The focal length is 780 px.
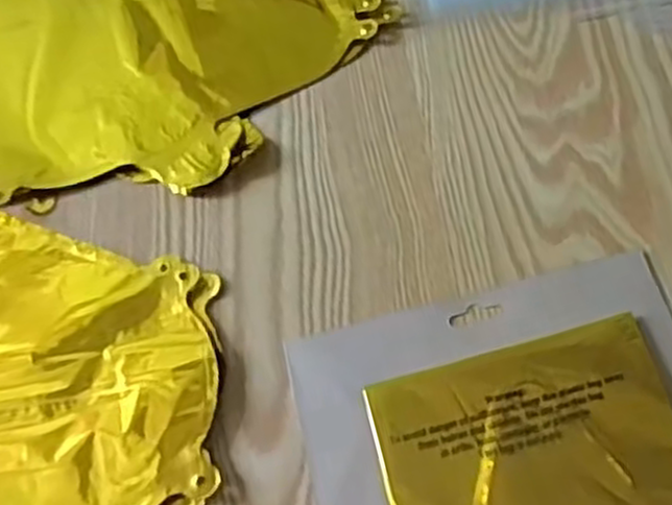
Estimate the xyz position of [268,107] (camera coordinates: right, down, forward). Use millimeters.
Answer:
(-39, -88, 484)

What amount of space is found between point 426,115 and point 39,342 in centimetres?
24.2

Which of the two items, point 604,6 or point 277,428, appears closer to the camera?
point 277,428

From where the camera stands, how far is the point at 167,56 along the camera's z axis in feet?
1.677

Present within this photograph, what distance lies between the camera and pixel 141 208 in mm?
459

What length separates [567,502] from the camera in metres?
0.340

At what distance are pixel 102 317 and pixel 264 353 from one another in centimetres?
8.5

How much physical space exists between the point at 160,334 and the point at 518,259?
18.8cm

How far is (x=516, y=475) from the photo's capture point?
349mm

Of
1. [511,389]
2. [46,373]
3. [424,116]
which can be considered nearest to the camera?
[511,389]

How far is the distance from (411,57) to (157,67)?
0.519 feet

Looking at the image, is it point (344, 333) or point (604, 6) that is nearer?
point (344, 333)

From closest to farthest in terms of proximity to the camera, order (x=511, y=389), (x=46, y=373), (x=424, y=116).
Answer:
(x=511, y=389)
(x=46, y=373)
(x=424, y=116)

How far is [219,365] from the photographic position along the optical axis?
0.400 metres

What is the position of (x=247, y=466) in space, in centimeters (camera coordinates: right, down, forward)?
(-3.9, 10.0, 37.8)

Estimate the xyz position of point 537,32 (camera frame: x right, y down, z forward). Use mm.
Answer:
(131, -143, 490)

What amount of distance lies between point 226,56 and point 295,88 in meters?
0.051

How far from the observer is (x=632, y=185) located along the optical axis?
425 mm

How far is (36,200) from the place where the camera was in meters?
0.468

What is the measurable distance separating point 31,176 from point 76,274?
0.075 meters

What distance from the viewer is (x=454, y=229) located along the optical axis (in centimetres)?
42.6

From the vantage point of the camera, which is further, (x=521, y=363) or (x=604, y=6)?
(x=604, y=6)

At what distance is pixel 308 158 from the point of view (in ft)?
1.518
